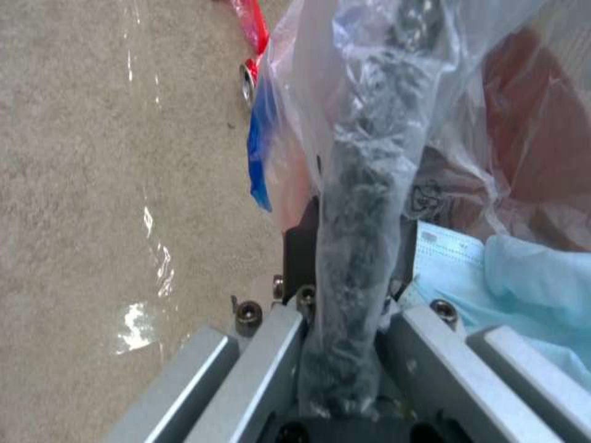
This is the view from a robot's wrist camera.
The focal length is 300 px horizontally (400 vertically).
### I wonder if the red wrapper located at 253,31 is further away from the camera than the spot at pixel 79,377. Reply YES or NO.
YES

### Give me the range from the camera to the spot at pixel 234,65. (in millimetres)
It's about 488 millimetres away.

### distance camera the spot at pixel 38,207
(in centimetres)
The spot at pixel 38,207 sits about 38.5 centimetres away.

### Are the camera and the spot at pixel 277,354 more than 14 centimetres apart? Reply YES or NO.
NO

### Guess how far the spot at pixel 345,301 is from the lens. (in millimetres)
83 millimetres.

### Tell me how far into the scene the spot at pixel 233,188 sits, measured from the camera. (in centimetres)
The spot at pixel 233,188 sits about 45.3 centimetres away.

